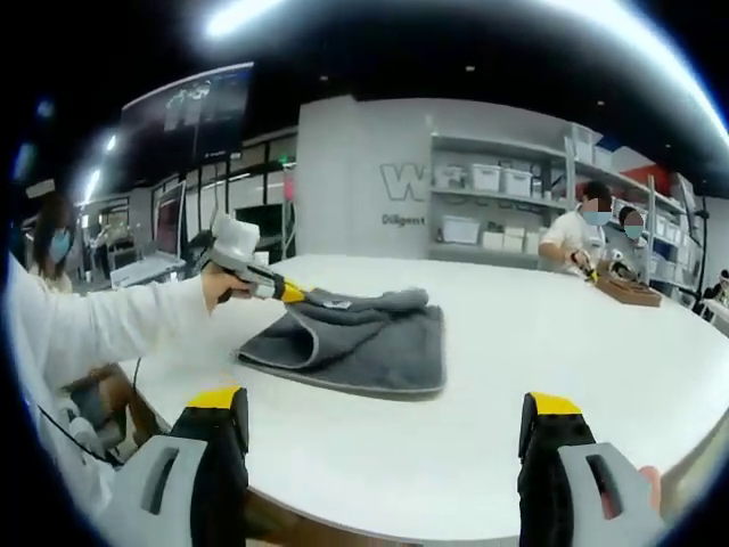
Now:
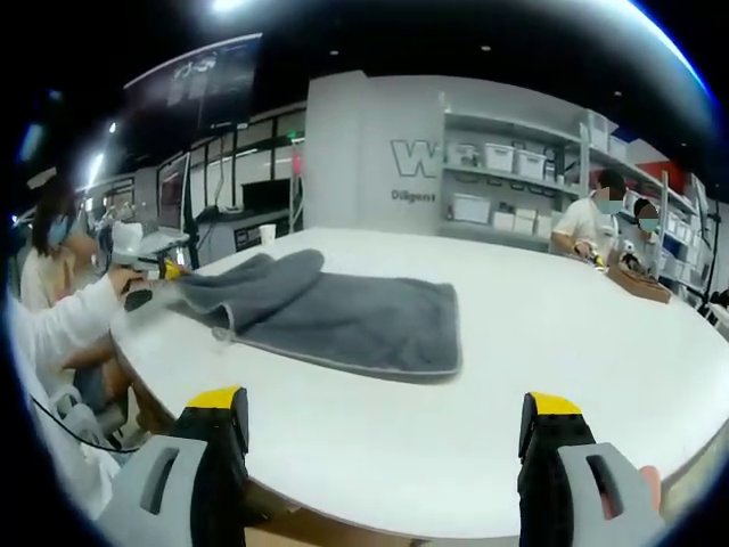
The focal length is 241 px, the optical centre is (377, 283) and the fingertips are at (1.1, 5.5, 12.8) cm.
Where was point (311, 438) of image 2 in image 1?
[305, 450]
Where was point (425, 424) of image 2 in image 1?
[411, 436]
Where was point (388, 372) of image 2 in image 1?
[376, 390]
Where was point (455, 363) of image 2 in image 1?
[439, 381]
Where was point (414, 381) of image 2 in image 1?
[400, 398]
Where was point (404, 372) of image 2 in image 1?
[391, 390]
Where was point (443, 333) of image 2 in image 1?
[428, 352]
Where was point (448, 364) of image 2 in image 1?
[432, 381]
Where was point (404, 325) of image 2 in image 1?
[391, 346]
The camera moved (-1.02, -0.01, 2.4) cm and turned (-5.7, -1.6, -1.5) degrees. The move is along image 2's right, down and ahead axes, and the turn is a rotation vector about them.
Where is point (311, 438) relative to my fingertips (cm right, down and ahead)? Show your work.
In image 1: (305, 450)
Lens distortion: too large to triangulate
Depth ≈ 19.8 cm
Right of the camera ≈ -6.6 cm
Down from the camera ≈ 15.4 cm
From the fingertips = (right, down, depth) − fingertips = (-6.6, 15.4, 19.8) − (1.1, 5.5, 12.8) = (-7.7, 9.9, 7.0) cm
Between the fingers? no
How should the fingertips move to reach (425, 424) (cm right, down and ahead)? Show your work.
In image 1: (411, 436)
Lens distortion: too large to triangulate
Depth ≈ 22.1 cm
Right of the camera ≈ 5.1 cm
Down from the camera ≈ 14.9 cm
From the fingertips = (right, down, depth) − fingertips = (5.1, 14.9, 22.1) − (1.1, 5.5, 12.8) = (4.0, 9.4, 9.3) cm
Between the fingers? no
